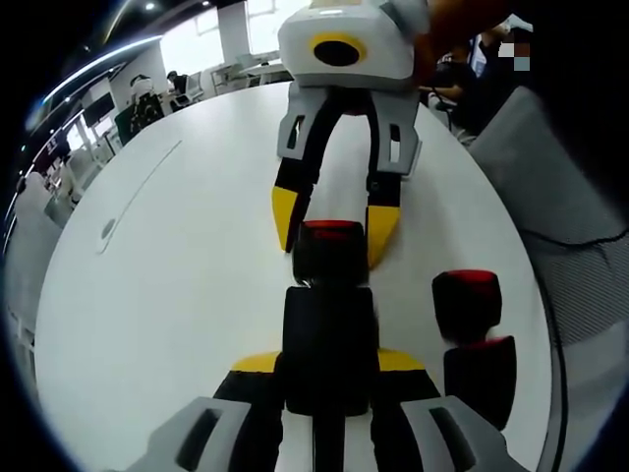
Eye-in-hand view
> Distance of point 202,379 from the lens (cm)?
It's about 11.1 centimeters away.
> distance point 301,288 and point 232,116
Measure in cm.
It comes to 45.5 centimeters.
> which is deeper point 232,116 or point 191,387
Point 232,116.
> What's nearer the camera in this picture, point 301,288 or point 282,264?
That's point 301,288.
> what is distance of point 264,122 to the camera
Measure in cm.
The depth is 31.8 centimeters.
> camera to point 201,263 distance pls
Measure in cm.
16.3 centimeters.
